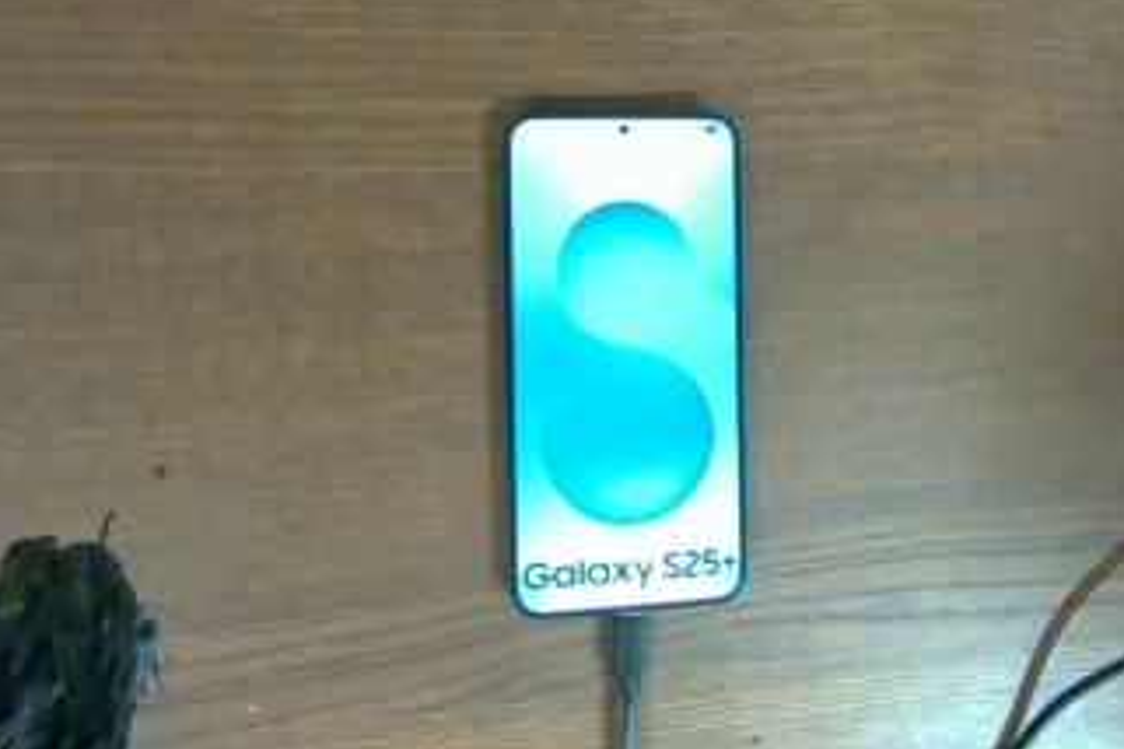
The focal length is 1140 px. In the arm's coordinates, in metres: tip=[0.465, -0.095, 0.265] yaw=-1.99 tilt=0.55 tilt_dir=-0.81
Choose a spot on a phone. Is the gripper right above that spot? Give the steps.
Phone: at (621, 183)
Where the gripper would land: (497, 363)
Offset right in the image ≈ 0.038 m
Offset up in the image ≈ 0.058 m
Image right, in the arm's axes = (cos(yaw), sin(yaw)) = (cos(-1.99), sin(-1.99)) = (-0.407, -0.913)
Image up, in the arm's axes = (-sin(yaw), cos(yaw)) = (0.913, -0.407)
Move = offset right × image right + offset up × image up = 0.038 × (-0.407, -0.913) + 0.058 × (0.913, -0.407) = (0.037, -0.058) m
Target = tip + move = (0.465, -0.095) + (0.037, -0.058) = (0.502, -0.153) m
Length of the move = √(0.037² + (-0.058)²) = 0.069 m
Lined up (within 0.02 m)? 0.069 ≥ 0.02, so no
